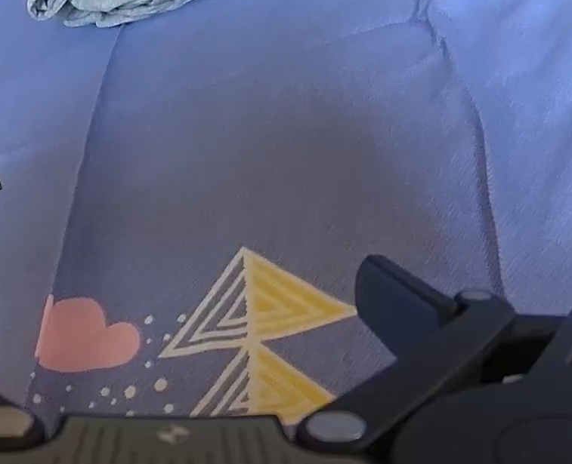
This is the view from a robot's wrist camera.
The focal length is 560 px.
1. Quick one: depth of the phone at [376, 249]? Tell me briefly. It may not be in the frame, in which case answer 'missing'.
missing
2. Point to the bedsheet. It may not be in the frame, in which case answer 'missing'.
[332, 111]
